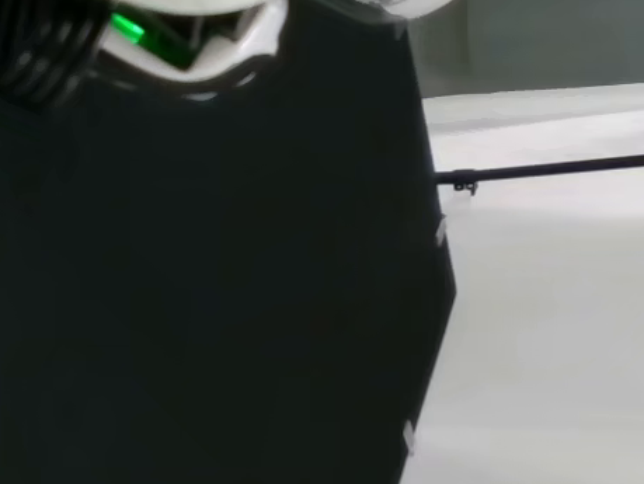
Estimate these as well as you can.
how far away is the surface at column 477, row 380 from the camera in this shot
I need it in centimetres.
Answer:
99.7 centimetres.
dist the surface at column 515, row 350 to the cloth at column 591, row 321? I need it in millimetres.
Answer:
96 millimetres.
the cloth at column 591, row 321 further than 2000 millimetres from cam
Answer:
No.
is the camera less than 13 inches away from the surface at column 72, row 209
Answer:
No.
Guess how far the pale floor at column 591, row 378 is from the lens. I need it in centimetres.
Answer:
96.0 centimetres.
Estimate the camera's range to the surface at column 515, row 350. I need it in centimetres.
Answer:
101.8 centimetres.
